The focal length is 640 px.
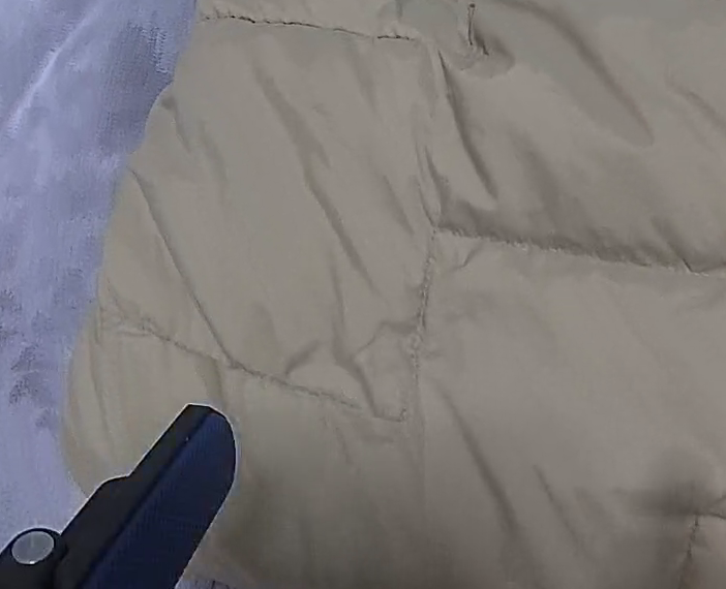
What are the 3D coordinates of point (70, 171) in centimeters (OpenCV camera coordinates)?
(-13.1, -5.0, 25.8)

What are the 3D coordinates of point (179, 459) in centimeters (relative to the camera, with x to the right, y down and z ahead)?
(-3.1, 2.7, 10.1)

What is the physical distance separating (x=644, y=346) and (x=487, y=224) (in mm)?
58

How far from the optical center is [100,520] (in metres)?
0.083

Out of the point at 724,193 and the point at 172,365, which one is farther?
the point at 172,365

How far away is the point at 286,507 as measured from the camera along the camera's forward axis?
6.96 inches

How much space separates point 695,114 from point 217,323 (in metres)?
0.161

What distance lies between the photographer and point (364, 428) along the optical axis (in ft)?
0.582

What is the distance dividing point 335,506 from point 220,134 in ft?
0.404

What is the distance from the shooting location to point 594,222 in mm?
175

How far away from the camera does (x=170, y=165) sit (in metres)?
0.208

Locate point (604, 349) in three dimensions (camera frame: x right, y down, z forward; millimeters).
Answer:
(66, 16, 168)

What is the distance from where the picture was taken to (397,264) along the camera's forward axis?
0.185m

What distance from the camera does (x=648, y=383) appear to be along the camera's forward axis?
0.162m

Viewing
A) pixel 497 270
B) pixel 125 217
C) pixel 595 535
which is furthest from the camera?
pixel 125 217

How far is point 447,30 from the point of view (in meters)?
0.211

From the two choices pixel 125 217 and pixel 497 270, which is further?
pixel 125 217

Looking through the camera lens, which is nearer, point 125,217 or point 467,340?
point 467,340

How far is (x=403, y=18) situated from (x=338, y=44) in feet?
0.089

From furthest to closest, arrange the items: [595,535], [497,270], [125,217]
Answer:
[125,217] > [497,270] > [595,535]

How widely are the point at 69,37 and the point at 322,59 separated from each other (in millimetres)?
149

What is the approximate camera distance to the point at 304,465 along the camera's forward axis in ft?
0.585

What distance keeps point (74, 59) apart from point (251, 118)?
0.128m
